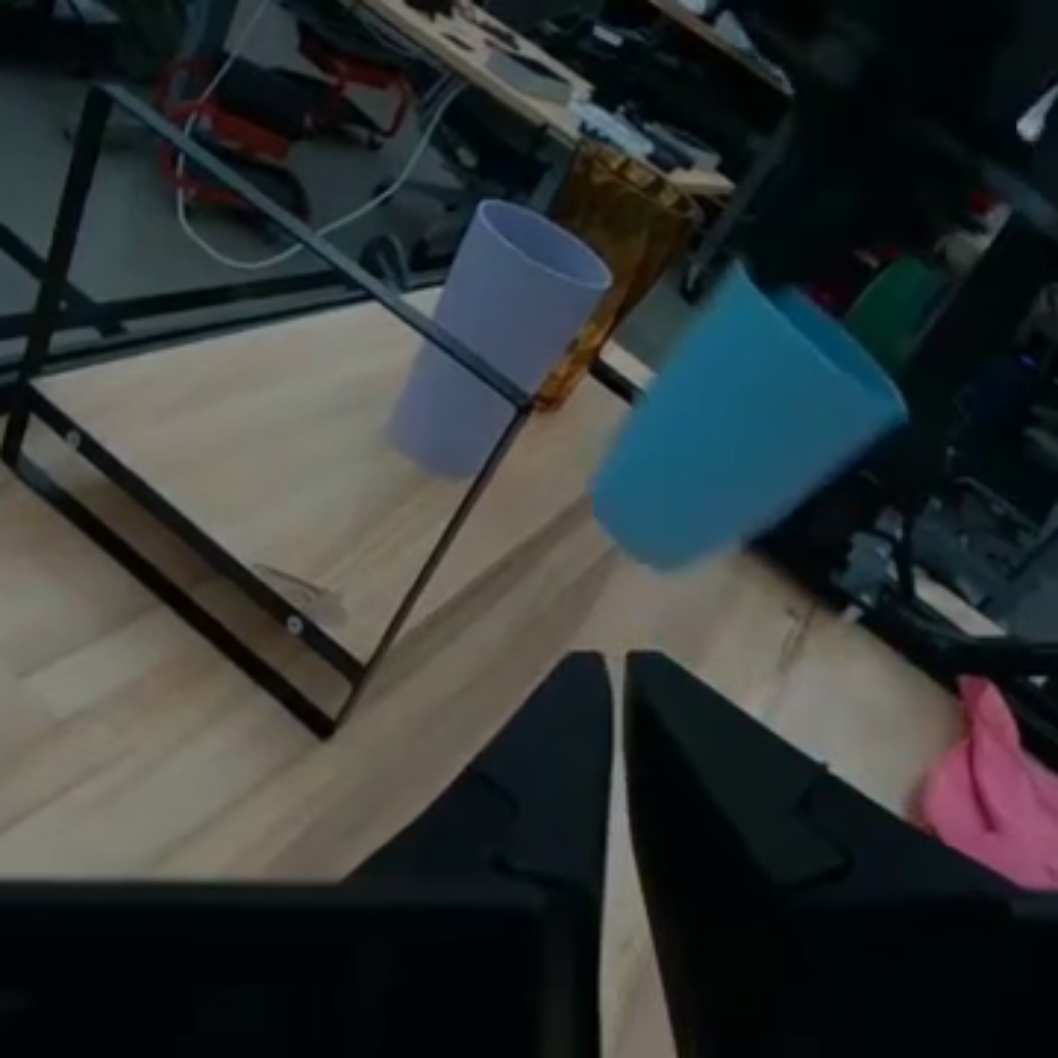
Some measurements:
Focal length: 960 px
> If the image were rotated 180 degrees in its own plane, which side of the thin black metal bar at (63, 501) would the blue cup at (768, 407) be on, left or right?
left
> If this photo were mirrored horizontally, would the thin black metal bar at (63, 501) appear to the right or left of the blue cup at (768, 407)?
right
